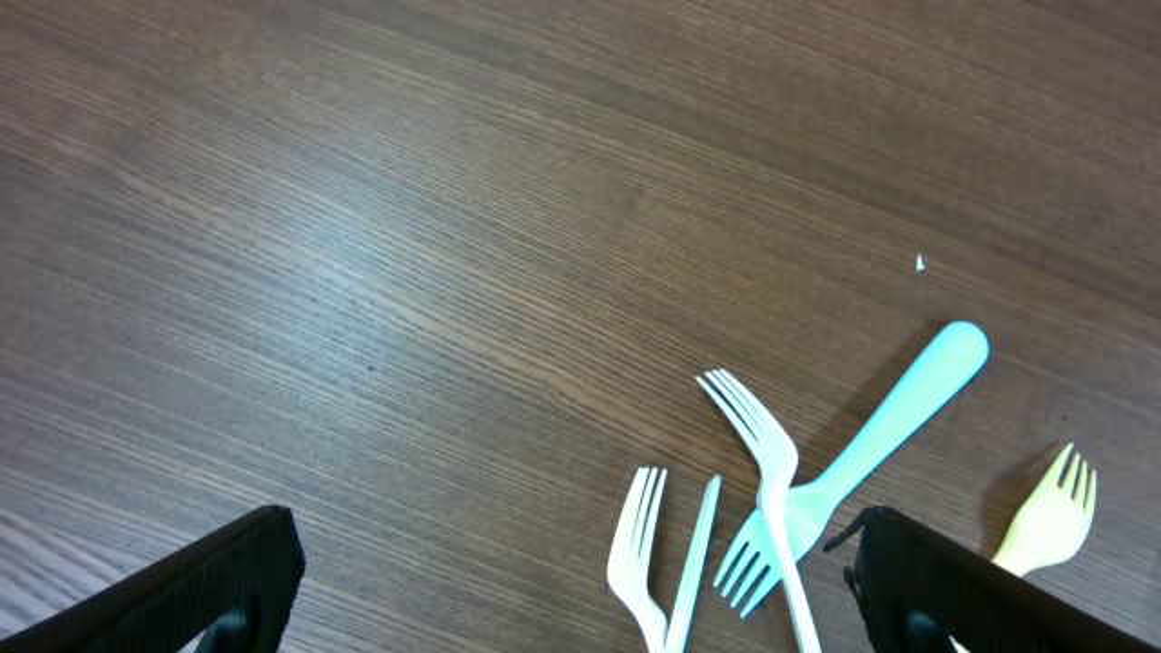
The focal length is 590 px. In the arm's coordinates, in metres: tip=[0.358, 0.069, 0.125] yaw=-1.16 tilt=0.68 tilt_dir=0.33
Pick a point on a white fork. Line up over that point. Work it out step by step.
White fork: pixel (630, 554)
Spot straight below the gripper: (554, 491)
Gap right in the picture ~ 0.030 m
Gap up in the picture ~ -0.023 m
Picture right, in the arm's axes = (cos(yaw), sin(yaw)) = (cos(-1.16), sin(-1.16)) = (0.399, -0.917)
Picture up, in the arm's axes = (-sin(yaw), cos(yaw)) = (0.917, 0.399)
Move = gap right * picture right + gap up * picture up = 0.030 * (0.399, -0.917) + (-0.023) * (0.917, 0.399) = (-0.009, -0.037) m
Goal = tip + move = (0.358, 0.069) + (-0.009, -0.037) = (0.349, 0.032) m
Distance to move = sqrt((-0.009)**2 + (-0.037)**2) = 0.038 m
Lined up to begin with (within 0.02 m)? 0.038 >= 0.02, so no
